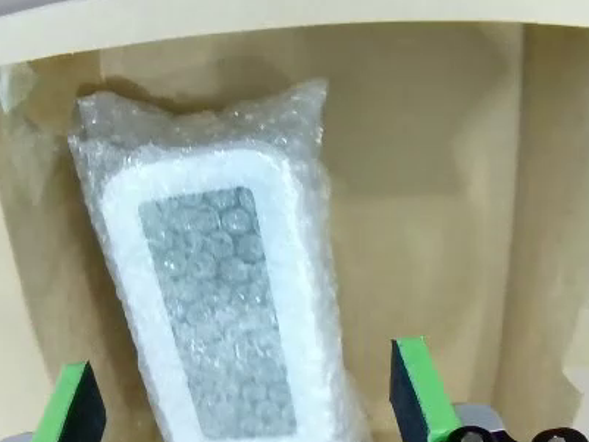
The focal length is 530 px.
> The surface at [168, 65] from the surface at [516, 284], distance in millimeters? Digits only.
181
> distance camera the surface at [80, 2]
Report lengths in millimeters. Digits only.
122
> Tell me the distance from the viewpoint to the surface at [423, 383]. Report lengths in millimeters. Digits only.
119
